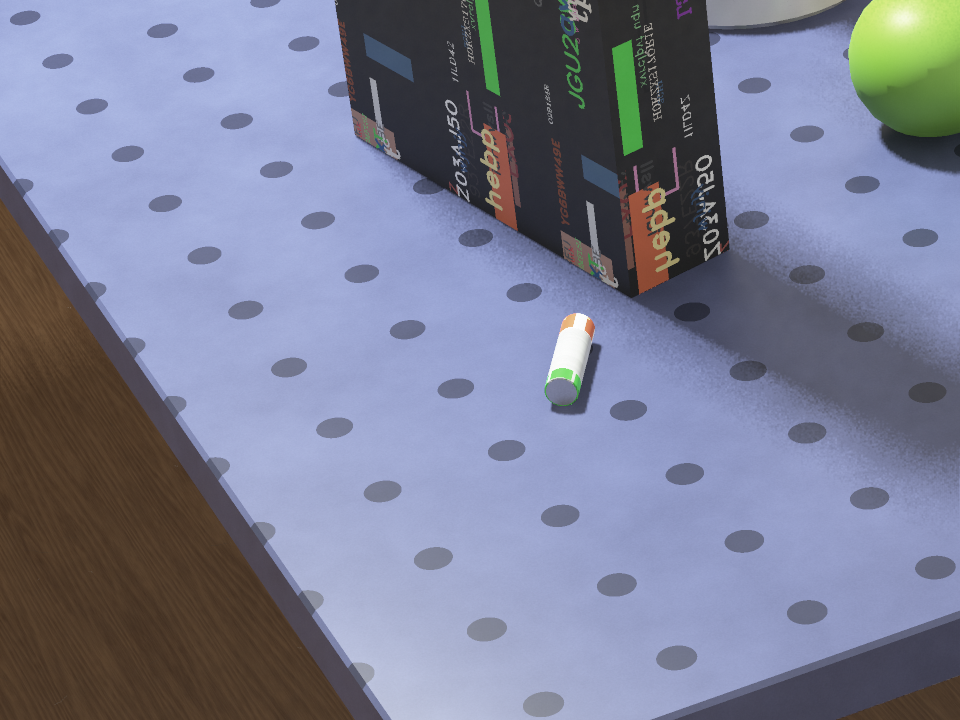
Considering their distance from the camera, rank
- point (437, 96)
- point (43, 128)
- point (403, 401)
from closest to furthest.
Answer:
point (403, 401) < point (437, 96) < point (43, 128)

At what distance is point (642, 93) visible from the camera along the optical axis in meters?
1.70

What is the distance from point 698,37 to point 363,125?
229 millimetres

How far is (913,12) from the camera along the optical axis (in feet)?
5.89

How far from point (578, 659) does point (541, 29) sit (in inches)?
12.28

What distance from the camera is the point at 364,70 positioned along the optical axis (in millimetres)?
1860

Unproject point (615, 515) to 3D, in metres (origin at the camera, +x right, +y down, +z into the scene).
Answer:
(0.054, 0.062, 1.609)

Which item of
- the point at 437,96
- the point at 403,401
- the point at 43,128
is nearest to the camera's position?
the point at 403,401

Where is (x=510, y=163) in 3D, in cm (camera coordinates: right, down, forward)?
(1.3, -8.6, 178.3)

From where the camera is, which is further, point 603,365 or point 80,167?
point 80,167

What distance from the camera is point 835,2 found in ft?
6.37

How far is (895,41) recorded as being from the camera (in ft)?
5.88

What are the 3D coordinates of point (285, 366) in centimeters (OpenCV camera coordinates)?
(-8.3, 0.3, 173.1)

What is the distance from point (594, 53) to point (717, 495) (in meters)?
0.20

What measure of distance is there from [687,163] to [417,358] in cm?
14.2

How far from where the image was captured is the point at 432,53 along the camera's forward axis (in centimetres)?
180.1

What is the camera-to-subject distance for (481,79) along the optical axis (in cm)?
177.4

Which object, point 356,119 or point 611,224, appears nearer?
point 611,224

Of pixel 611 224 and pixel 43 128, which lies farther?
pixel 43 128

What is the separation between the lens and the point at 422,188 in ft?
6.06

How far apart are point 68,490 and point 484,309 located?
5.462 ft

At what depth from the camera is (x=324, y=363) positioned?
172.9 centimetres

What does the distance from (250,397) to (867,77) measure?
31.7 centimetres
